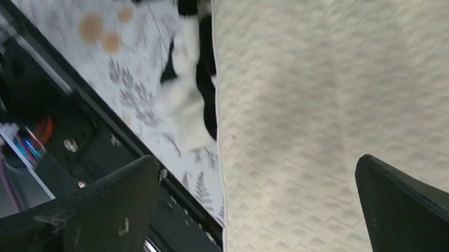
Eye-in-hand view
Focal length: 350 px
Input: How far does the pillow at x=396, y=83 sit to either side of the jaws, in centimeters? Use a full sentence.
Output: The TCP must translate sideways to align with the pillow at x=396, y=83, by 9.4 cm right.
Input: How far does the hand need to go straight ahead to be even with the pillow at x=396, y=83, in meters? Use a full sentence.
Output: The pillow at x=396, y=83 lies ahead of the gripper tips, along the gripper axis, by 0.087 m.
